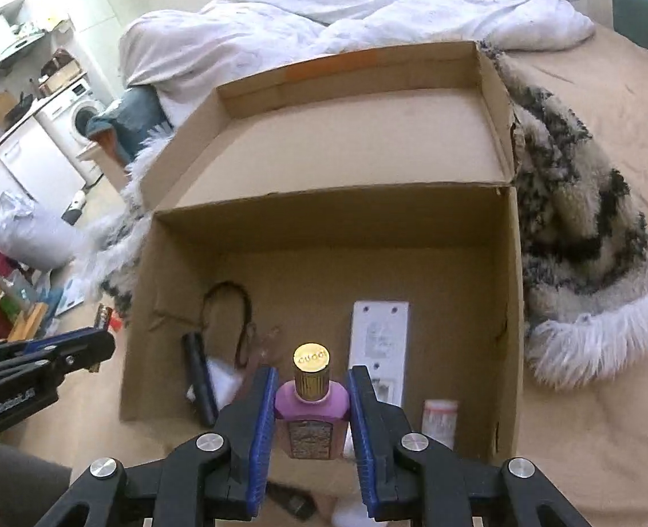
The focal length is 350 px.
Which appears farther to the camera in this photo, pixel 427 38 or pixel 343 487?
pixel 427 38

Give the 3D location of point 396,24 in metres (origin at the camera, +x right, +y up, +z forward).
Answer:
(0.184, 0.598, 0.719)

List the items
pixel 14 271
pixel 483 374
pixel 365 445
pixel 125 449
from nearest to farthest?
1. pixel 365 445
2. pixel 483 374
3. pixel 125 449
4. pixel 14 271

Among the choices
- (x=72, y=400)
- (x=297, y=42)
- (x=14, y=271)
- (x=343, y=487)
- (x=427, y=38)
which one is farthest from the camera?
(x=14, y=271)

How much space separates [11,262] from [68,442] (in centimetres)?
116.3

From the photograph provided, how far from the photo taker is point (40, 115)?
1.825 metres

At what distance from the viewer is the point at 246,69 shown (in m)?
0.470

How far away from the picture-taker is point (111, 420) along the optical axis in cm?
32.6

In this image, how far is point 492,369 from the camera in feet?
0.770

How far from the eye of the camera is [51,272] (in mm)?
1632

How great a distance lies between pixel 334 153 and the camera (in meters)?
0.250

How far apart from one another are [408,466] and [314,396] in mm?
38

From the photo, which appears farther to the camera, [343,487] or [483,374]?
[483,374]

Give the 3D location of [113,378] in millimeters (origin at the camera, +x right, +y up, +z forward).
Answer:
(-265, -141, 369)

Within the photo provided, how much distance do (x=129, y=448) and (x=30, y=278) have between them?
6.487 feet

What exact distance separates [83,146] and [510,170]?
299.4cm

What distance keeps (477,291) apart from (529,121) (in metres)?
0.150

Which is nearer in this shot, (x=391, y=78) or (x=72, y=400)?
(x=391, y=78)

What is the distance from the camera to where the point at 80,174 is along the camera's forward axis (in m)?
2.254

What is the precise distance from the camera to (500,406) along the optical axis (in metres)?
0.186

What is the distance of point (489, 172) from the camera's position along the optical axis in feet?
0.631

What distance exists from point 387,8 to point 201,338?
3.079ft

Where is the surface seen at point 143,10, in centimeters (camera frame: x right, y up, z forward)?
(-168.2, 247.2, 240.7)
